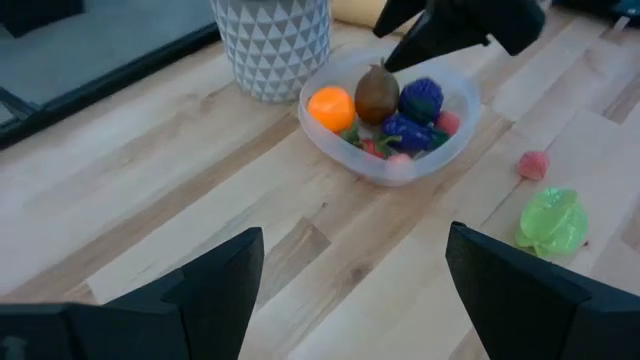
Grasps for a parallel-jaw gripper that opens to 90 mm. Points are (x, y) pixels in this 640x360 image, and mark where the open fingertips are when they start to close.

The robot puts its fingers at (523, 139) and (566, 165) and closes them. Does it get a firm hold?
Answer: No

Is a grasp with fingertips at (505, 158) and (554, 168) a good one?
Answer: Yes

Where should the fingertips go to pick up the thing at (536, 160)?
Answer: [[508, 156], [553, 182]]

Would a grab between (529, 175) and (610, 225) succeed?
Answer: No

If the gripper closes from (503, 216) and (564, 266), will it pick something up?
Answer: Yes

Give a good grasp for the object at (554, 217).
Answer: [[510, 202], [583, 253]]

